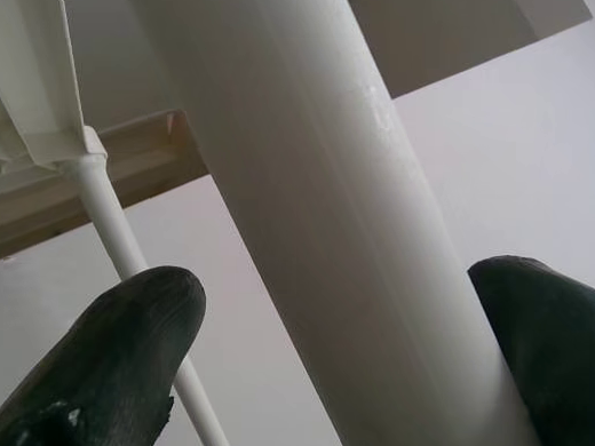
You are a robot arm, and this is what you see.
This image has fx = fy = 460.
Between the point at (366, 395) and the point at (394, 232), what's the distance?
a. 24 mm
b. 52 mm
a.
depth of the point at (394, 232)
a. 141 mm
b. 65 mm
b.
between the point at (571, 357) and the point at (586, 101) which is further from camera
a. the point at (571, 357)
b. the point at (586, 101)
b.
Please tell me the depth of the point at (486, 438) as seen from the camera.
a. 65 mm
b. 46 mm
a.
Find the distance between the point at (366, 395) and the camera.
a. 96 mm
b. 67 mm
b.
Give me the range from the camera to the point at (334, 111).
a. 114 mm
b. 63 mm
b.
What depth does the camera see the point at (365, 358) at?
a. 131 mm
b. 66 mm
b.
How long would a straight line from the point at (334, 111) to the point at (586, 101) be?
a. 363 mm
b. 923 mm
c. 579 mm
b.
